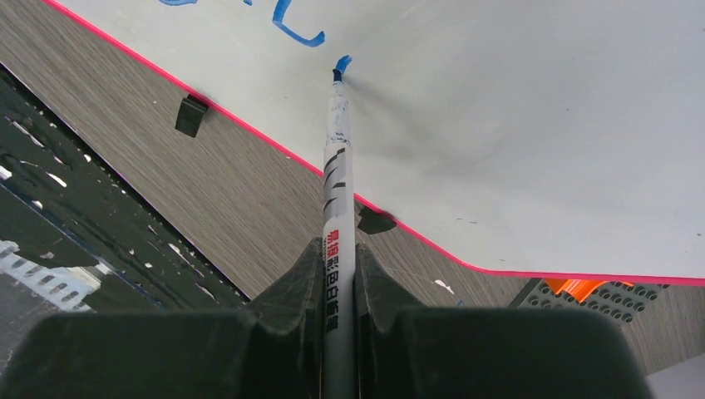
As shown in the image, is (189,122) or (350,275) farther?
(189,122)

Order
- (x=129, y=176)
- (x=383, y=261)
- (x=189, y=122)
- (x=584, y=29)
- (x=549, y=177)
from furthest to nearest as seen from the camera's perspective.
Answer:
(x=383, y=261), (x=129, y=176), (x=189, y=122), (x=549, y=177), (x=584, y=29)

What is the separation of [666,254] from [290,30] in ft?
0.606

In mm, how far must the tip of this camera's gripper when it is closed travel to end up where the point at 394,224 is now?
106

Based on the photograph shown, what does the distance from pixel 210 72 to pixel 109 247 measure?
0.184m

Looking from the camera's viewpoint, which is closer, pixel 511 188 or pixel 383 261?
pixel 511 188

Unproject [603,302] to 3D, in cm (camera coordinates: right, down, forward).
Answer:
(24.9, 9.6, 34.8)

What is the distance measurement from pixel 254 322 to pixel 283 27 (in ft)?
0.404

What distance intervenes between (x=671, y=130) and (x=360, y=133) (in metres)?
0.115

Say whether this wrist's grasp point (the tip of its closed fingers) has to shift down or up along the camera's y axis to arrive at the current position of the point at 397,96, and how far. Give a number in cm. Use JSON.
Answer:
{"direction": "up", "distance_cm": 6.1}

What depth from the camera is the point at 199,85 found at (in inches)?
7.79

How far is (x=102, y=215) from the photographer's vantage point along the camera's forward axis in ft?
0.875

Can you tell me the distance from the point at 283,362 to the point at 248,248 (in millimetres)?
252

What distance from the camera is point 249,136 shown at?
0.250m

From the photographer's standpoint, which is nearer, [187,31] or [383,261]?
[187,31]

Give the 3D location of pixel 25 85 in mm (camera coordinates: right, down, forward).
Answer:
(-200, -74, 221)

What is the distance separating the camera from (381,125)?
0.534 ft

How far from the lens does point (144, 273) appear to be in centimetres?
29.5

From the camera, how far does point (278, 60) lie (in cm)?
15.1

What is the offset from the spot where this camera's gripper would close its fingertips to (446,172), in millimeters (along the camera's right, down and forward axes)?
(50, -33, 25)

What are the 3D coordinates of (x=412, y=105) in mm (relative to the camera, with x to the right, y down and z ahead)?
(26, -39, 143)

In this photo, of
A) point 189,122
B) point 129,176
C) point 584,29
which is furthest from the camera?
point 129,176

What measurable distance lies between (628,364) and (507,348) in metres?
0.011

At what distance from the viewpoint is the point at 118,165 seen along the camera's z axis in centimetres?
25.0

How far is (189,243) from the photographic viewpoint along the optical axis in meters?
0.286

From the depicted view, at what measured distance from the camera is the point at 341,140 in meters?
0.125

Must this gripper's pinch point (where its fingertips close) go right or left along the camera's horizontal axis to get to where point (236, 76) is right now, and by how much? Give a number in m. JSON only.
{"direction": "left", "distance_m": 0.051}
